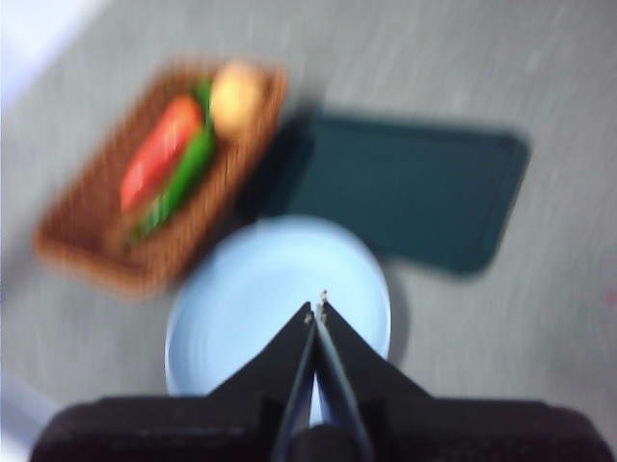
Point to any pepper.
<177, 183>
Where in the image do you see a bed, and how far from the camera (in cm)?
This image doesn't seem to have a bed in it.
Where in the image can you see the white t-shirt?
I can't find the white t-shirt in this picture.
Is point <29, 323> further back in the scene than the blue plate at pixel <259, 288>? Yes or no?
Yes.
Let me know the depth of point <2, 173>.
Point <2, 173> sits about 65.3 cm away.
